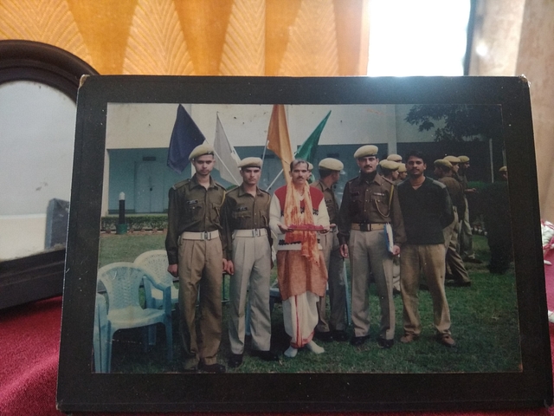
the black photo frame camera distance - 18 centimeters
